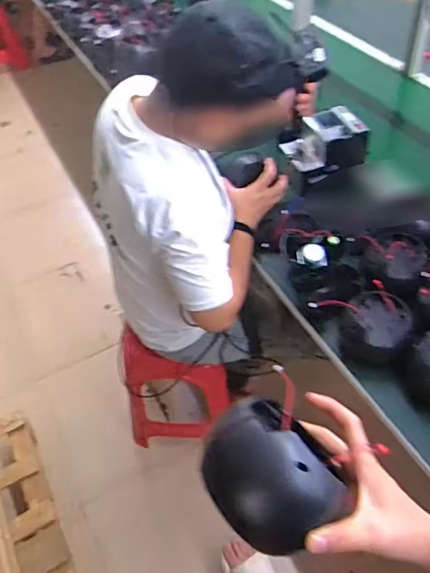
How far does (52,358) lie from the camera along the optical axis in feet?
6.01

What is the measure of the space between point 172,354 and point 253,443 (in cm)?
81.2

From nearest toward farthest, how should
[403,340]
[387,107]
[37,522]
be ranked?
[403,340] → [37,522] → [387,107]

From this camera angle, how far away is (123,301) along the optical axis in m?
1.25

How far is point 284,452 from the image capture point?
16.13 inches

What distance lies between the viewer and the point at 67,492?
152.9cm

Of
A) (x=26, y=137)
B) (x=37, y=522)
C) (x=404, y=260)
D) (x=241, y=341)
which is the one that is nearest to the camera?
(x=404, y=260)

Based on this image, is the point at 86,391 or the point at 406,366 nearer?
the point at 406,366

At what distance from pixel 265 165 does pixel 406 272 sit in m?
0.38

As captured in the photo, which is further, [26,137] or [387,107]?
[26,137]

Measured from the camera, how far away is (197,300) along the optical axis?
90.4 cm

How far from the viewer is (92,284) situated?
6.727 ft

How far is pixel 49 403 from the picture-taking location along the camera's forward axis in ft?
5.70

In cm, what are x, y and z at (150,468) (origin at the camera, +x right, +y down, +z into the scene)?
(-18.9, 53.6, 150.1)

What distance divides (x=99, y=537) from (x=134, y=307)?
2.326 ft

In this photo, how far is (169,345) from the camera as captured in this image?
119.8cm

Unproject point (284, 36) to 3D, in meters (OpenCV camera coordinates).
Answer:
(0.119, -0.425, 0.848)

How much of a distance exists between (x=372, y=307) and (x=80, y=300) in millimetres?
1353

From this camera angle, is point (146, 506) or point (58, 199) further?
point (58, 199)

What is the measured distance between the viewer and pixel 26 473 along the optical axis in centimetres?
149.4

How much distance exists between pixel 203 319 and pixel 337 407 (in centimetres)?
55.0

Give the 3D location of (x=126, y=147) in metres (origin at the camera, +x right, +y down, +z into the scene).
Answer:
(-0.163, -0.256, 0.927)

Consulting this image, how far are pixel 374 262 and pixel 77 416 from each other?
1.14m
